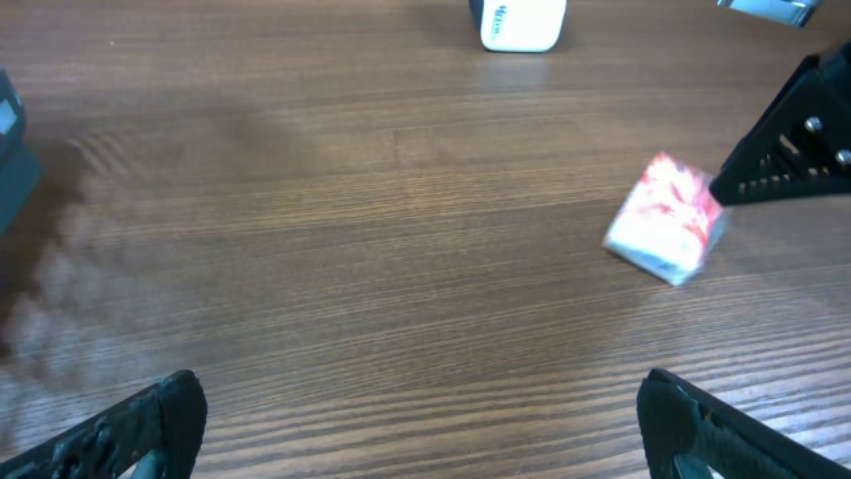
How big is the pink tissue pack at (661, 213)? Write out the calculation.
True span ≈ 6.3 cm
Edge pixels: (629, 195), (715, 243)
Span in pixels = √((715 - 629)² + (243 - 195)²) = 98 px
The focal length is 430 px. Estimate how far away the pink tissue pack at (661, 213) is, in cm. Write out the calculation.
Distance = focal length · true span / span in pixels = 430 · 6.3 / 98 = 27.6 cm
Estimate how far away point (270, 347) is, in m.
0.23
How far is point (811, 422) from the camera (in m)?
0.23
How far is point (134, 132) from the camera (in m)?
0.34
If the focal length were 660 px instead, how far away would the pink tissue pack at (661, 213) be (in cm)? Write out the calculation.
Distance = focal length · true span / span in pixels = 660 · 6.3 / 98 = 42.4 cm
